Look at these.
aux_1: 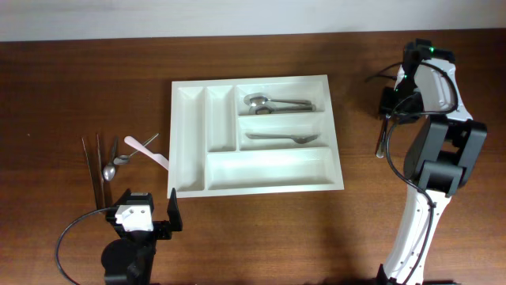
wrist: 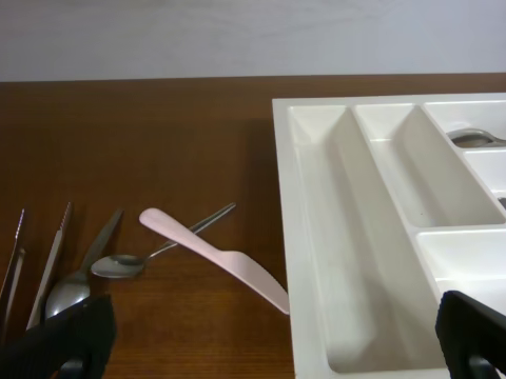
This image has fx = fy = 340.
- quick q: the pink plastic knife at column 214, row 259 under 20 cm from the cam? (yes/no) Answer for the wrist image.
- no
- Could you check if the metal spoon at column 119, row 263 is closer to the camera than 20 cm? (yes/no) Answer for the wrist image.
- no
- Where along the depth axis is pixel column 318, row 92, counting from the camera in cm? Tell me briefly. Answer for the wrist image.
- Approximately 54.5 cm.
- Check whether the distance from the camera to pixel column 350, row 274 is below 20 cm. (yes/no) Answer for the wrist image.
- no
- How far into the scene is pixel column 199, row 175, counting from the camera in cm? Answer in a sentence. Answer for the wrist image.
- Its depth is about 39.5 cm.
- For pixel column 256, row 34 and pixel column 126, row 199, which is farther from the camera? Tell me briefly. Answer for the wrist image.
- Pixel column 256, row 34, by depth.
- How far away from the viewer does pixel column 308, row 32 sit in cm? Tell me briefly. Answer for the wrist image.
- 55.2 cm or so.
